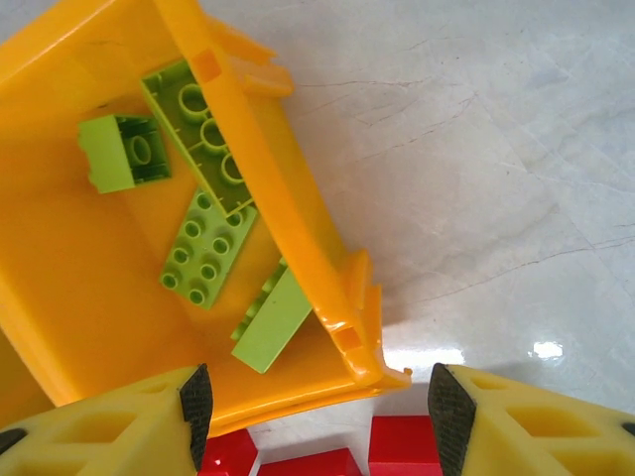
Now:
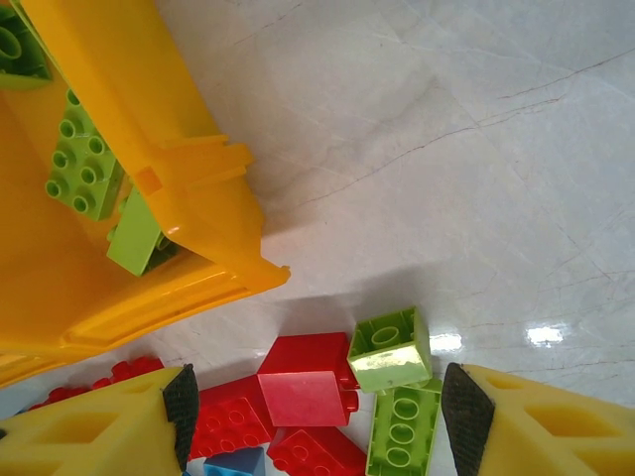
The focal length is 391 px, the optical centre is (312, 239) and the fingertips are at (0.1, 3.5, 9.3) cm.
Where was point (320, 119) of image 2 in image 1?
[441, 231]
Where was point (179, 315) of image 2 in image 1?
[295, 410]
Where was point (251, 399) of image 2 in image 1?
[347, 475]
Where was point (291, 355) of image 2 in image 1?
[392, 439]
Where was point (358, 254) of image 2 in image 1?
[463, 349]
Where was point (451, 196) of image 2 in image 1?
[560, 306]
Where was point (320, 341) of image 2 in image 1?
[419, 424]
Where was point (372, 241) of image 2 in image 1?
[478, 339]
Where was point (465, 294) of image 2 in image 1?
[564, 389]
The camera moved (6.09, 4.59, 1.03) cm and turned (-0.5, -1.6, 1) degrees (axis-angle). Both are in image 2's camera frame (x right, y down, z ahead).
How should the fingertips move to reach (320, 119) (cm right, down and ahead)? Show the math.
Same point in image 1: (441, 231)
Lens distortion: small
Without the rotation = (441, 231) rotated by (0.5, 1.6, -1) degrees = (453, 225)
Shift in x = 453 - 320 = 133 px
Pixels from centre = 453 - 312 = 141 px
Depth = (focal length · move right - pixels from centre · move ahead) / shift = (391 · 6.09 - 141 · 1.03) / 133 = (2381.19 - 145.23) / 133 = 2235.96 / 133 = 16.8 cm
Right of the camera = (x - centre x) · depth / focal length = (320 - 312) · 16.8 / 391 = 0.3 cm
Down from the camera = (y - centre y) · depth / focal length = (119 - 239) · 16.8 / 391 = -5.2 cm
From the fingertips = (right, down, depth) - fingertips = (0.3, -5.2, 16.8) - (0.1, 3.5, 9.3) = (0.2, -8.7, 7.5) cm
Between the fingers? no
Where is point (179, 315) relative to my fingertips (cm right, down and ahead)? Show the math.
Same point in image 1: (295, 410)
Lens distortion: small
Without the rotation = (295, 410) rotated by (0.5, 1.6, -1) degrees = (309, 406)
Shift in x = 309 - 179 = 130 px
Pixels from centre = 309 - 312 = -3 px
Depth = (focal length · move right - pixels from centre · move ahead) / shift = (391 · 6.09 - (-3) · 1.03) / 130 = (2381.19 - (-3.09)) / 130 = 2384.28 / 130 = 18.3 cm
Right of the camera = (x - centre x) · depth / focal length = (179 - 312) · 18.3 / 391 = -6.2 cm
Down from the camera = (y - centre y) · depth / focal length = (315 - 239) · 18.3 / 391 = 3.6 cm
From the fingertips = (right, down, depth) - fingertips = (-6.2, 3.6, 18.3) - (0.1, 3.5, 9.3) = (-6.3, 0.1, 9.0) cm
Between the fingers? no
